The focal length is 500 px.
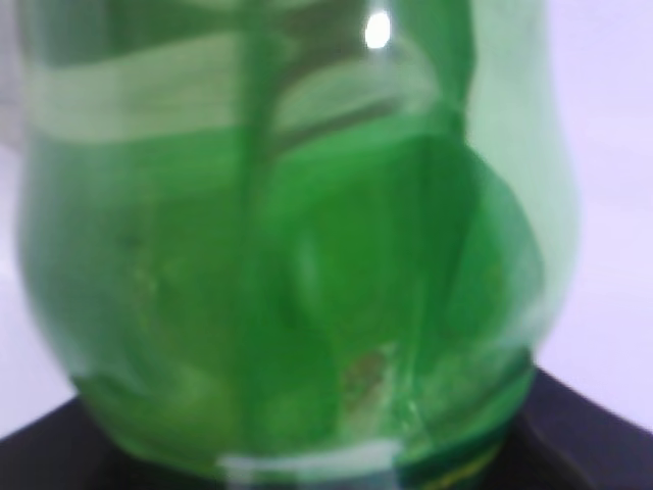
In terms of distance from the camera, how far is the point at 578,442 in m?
0.064

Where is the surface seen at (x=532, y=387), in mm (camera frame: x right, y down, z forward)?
(31, 25, 78)

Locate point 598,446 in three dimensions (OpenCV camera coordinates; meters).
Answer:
(0.033, 0.027, 0.063)

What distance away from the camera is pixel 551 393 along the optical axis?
77 mm

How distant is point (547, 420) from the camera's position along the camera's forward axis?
0.069 metres

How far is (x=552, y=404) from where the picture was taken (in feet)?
0.239

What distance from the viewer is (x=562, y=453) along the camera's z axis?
0.061 metres

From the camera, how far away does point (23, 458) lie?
2.40 inches

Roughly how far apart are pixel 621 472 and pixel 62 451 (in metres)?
0.066

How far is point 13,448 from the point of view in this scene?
0.063 m

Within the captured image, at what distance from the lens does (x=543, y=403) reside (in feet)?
0.240

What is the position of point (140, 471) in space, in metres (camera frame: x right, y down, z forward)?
(-0.024, 0.031, 0.063)

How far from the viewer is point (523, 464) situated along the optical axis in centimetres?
6.1
